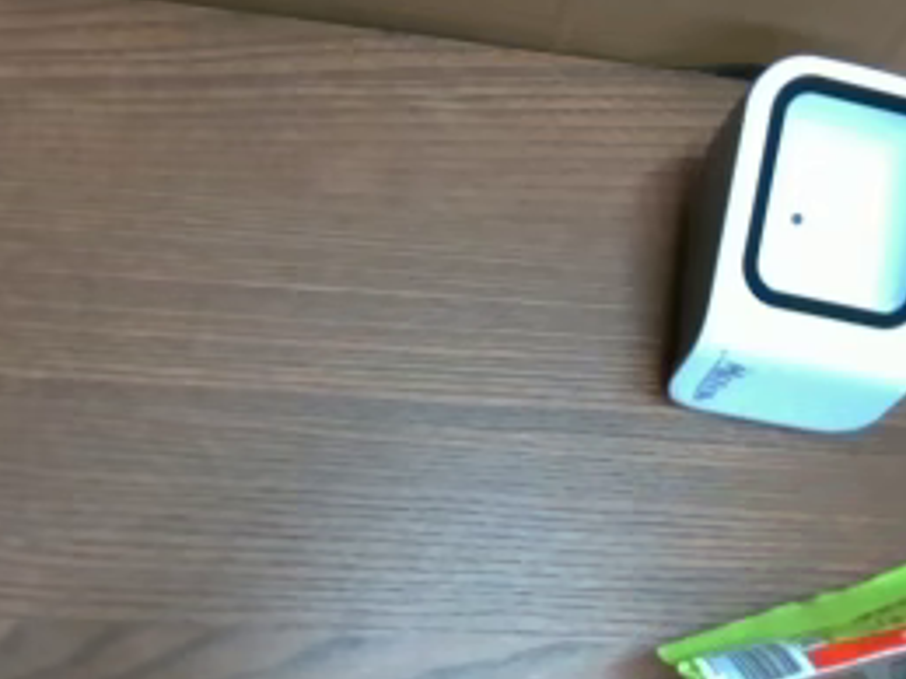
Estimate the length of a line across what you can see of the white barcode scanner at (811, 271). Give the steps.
Real span ≈ 13.9 cm
Endpoints: (783, 425), (850, 64)
Span in pixels = √((850 - 783)² + (425 - 64)²) = 367 px
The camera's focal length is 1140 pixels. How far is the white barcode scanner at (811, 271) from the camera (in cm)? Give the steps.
Distance = focal length × real span / span in pixels = 1140 × 13.9 / 367 = 43.2 cm
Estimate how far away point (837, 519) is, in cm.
46.9
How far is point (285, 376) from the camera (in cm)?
43.5
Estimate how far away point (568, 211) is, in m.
0.478
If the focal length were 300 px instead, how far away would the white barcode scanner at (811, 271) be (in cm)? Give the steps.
Distance = focal length × real span / span in pixels = 300 × 13.9 / 367 = 11.4 cm
